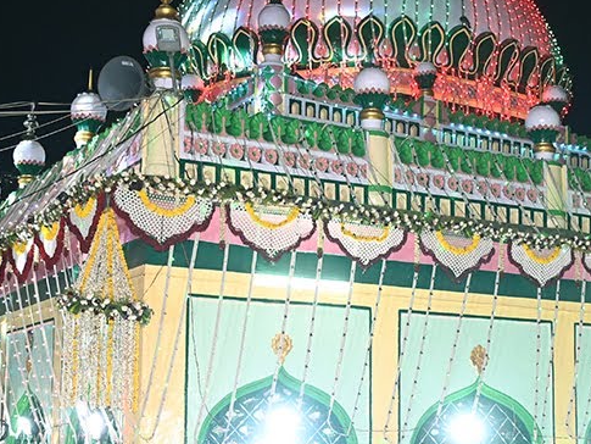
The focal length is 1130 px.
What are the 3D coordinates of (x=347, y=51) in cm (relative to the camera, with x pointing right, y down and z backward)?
(75, -242, -1606)

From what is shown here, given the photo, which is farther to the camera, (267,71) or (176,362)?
(267,71)

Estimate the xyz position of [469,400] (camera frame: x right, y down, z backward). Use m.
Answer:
(2.12, 2.17, -13.57)

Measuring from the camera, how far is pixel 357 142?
12.8m

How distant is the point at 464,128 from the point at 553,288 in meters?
2.55

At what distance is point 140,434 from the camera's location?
36.8ft

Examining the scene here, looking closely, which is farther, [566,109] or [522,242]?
[566,109]

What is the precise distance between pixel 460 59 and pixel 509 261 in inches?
151

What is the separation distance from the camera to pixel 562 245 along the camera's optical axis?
13713 millimetres

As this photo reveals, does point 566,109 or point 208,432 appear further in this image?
point 566,109

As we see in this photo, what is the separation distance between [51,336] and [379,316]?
4.30 metres

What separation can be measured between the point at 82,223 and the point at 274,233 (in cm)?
206

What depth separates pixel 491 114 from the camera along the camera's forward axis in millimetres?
16438

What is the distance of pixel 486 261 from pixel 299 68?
4321 mm

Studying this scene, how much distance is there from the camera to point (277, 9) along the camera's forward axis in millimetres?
13933

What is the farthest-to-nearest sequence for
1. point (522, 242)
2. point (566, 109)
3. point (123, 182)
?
1. point (566, 109)
2. point (522, 242)
3. point (123, 182)

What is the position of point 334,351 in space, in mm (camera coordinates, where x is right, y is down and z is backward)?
(442, 1463, -12656)

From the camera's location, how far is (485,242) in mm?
13490

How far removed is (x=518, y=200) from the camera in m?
13.6

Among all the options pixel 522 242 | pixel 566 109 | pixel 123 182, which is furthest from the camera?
pixel 566 109

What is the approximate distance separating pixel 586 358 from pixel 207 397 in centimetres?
550

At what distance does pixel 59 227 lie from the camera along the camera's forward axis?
12.9 meters

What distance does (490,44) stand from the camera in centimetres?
1648
